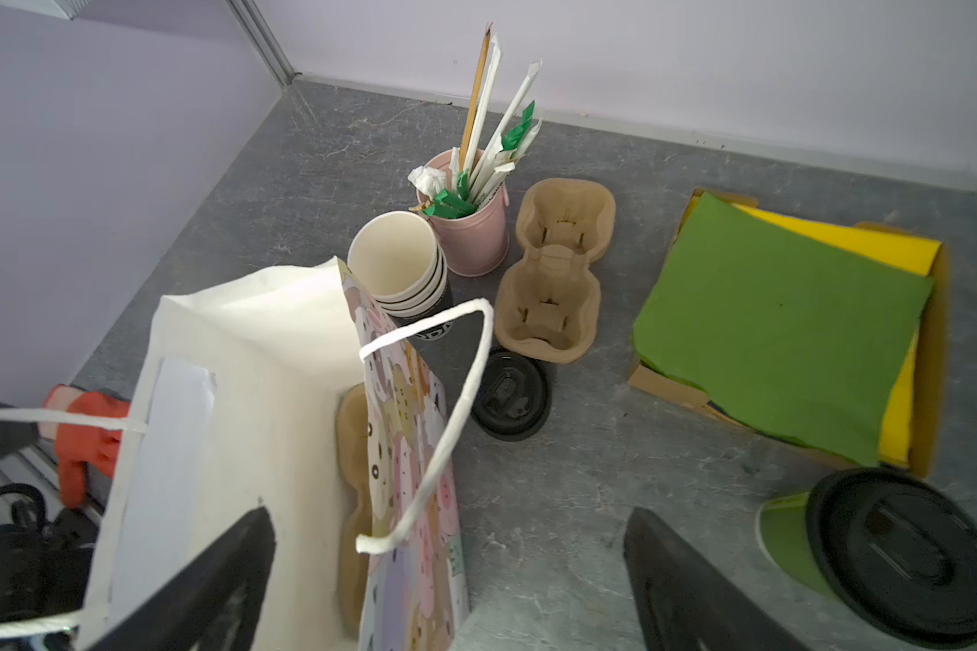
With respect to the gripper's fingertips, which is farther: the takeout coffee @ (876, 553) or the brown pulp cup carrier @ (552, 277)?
brown pulp cup carrier

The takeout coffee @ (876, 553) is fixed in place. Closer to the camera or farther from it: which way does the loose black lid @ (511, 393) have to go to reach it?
closer

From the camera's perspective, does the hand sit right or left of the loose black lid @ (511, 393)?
left

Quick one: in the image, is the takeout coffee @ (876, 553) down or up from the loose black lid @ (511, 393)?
down

